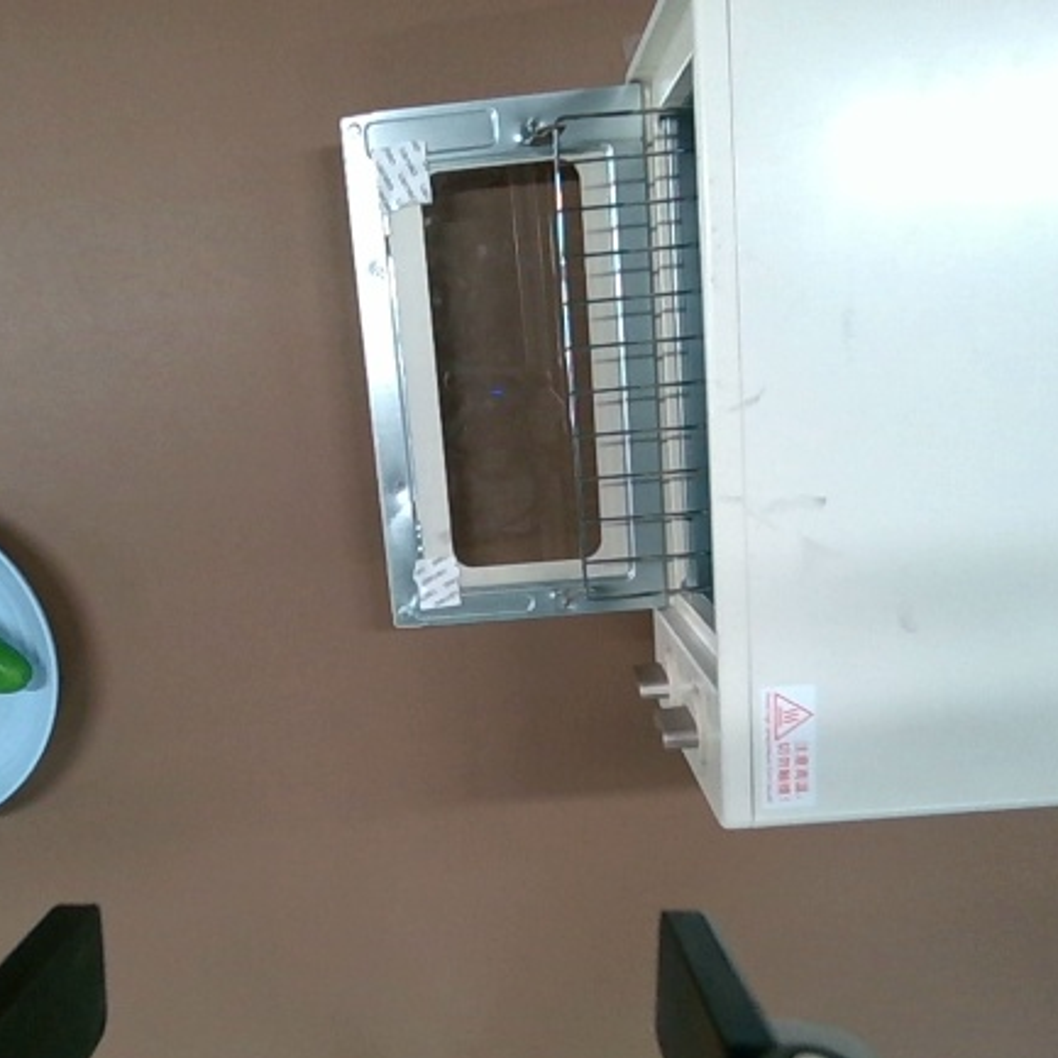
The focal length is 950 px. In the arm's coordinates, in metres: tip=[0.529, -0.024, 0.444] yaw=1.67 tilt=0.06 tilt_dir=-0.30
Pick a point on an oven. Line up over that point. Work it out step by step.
Oven: at (949, 389)
Going straight down, the gripper lands at: (463, 540)
Gap right in the picture ~ 0.195 m
Gap up in the picture ~ 0.086 m
Picture right, in the arm's axes = (cos(yaw), sin(yaw)) = (cos(1.67), sin(1.67)) = (-0.099, 0.995)
Picture up, in the arm's axes = (-sin(yaw), cos(yaw)) = (-0.995, -0.099)
Move = gap right * picture right + gap up * picture up = 0.195 * (-0.099, 0.995) + 0.086 * (-0.995, -0.099) = (-0.105, 0.186) m
New position = tip + move = (0.529, -0.024) + (-0.105, 0.186) = (0.424, 0.162) m
Length of the move = sqrt((-0.105)**2 + 0.186**2) = 0.214 m
Lined up already (within 0.02 m)? 0.214 >= 0.02, so no
